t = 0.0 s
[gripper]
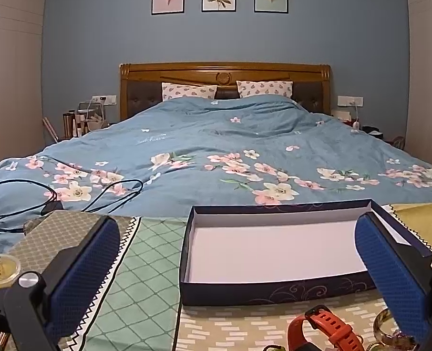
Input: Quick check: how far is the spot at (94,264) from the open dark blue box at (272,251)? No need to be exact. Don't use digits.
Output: thirty-two centimetres
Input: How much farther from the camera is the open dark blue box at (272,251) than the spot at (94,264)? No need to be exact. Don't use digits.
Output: thirty centimetres
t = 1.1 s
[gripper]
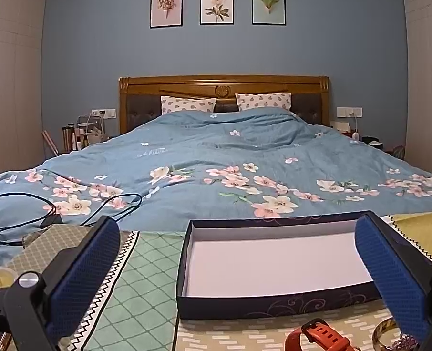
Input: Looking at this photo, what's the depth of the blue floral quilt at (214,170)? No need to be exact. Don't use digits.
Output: ninety-seven centimetres
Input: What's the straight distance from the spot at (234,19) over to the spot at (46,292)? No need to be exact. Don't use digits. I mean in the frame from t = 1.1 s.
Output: two hundred fifty-nine centimetres
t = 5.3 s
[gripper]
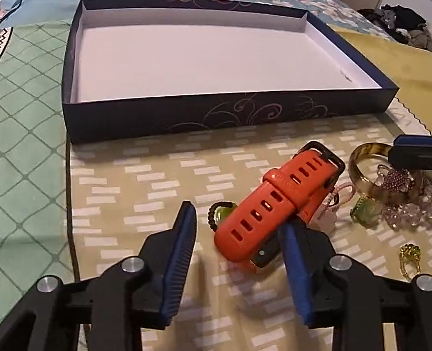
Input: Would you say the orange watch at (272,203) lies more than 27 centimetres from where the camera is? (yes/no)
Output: no
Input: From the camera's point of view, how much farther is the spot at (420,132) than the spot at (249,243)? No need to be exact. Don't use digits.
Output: sixteen centimetres
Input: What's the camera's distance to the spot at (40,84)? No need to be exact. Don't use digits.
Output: twenty centimetres
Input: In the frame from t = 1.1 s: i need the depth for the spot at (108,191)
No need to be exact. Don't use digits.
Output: ninety-seven centimetres
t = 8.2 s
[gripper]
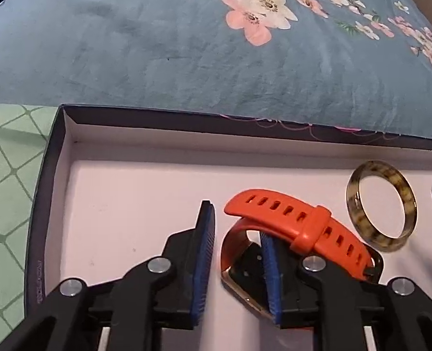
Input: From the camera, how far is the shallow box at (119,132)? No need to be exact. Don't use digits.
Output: fourteen centimetres
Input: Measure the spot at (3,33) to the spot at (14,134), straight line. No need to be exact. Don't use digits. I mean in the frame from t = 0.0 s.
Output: ninety centimetres
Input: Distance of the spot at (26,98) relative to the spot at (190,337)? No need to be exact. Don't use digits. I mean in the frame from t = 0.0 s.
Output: two hundred eighty-three centimetres
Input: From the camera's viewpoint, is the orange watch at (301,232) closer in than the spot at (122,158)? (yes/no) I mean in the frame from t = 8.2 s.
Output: yes
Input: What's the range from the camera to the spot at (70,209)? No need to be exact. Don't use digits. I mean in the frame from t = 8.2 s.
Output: thirteen centimetres
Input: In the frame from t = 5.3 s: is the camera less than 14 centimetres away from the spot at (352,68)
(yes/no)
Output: no
